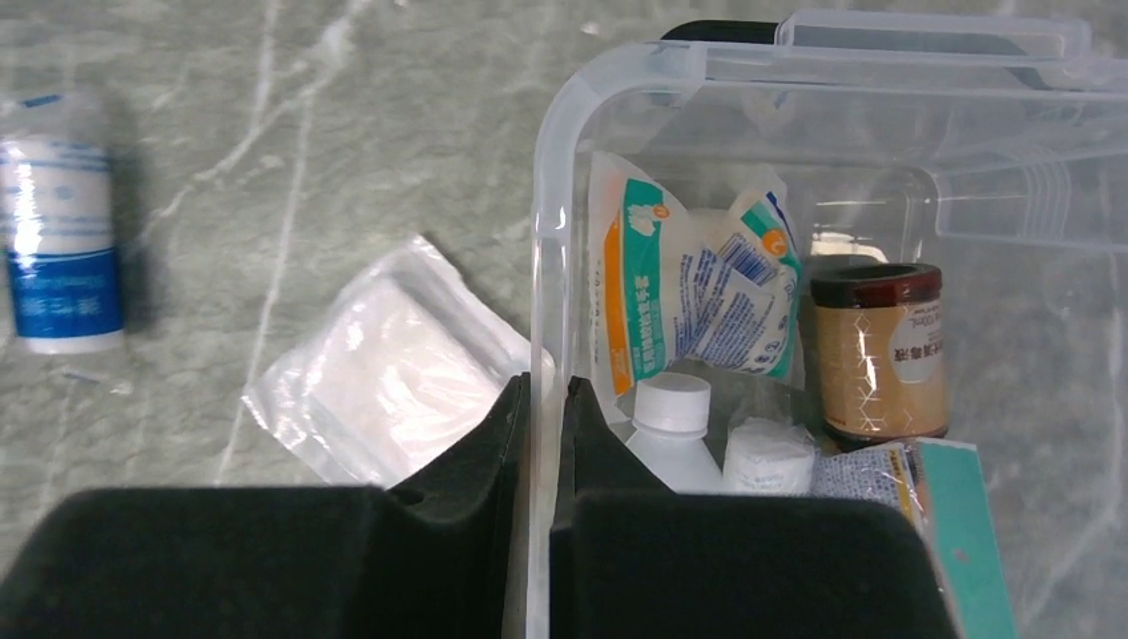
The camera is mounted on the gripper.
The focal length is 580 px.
1. If someone slid the white bottle at (672, 429) over to the green-orange packet, would it travel up or down in the frame?
Up.
2. Horizontal direction for moving the green-orange packet to the brown bottle at (878, 349)? (left/right)
Right.
3. In this photo, with respect to the brown bottle at (878, 349), does the white bottle at (672, 429) appear left or right?
Left.
